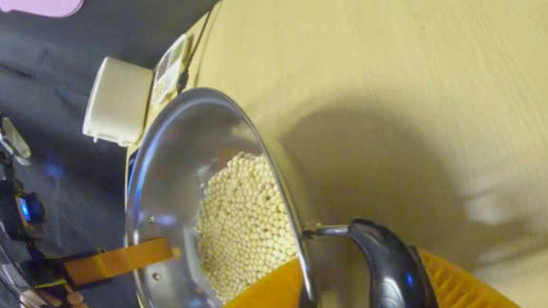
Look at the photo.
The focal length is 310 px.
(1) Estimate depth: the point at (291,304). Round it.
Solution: The distance between the lens and the point at (291,304) is 10 centimeters.
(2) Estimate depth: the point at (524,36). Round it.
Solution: The distance between the lens and the point at (524,36) is 15 centimeters.
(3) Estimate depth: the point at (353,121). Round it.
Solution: The distance between the lens and the point at (353,121) is 26 centimeters.
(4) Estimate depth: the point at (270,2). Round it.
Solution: The distance between the lens and the point at (270,2) is 42 centimeters.
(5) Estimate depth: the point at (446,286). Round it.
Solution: The distance between the lens and the point at (446,286) is 9 centimeters.
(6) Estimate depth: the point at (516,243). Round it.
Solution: The distance between the lens and the point at (516,243) is 14 centimeters.
